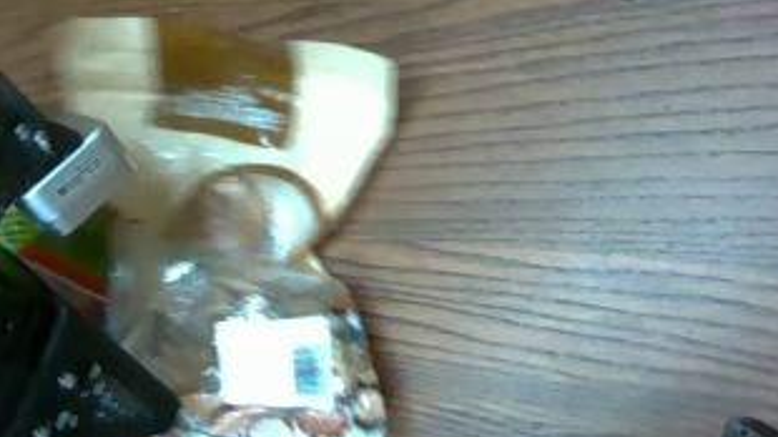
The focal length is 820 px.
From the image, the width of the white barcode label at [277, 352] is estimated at 0.037 m.
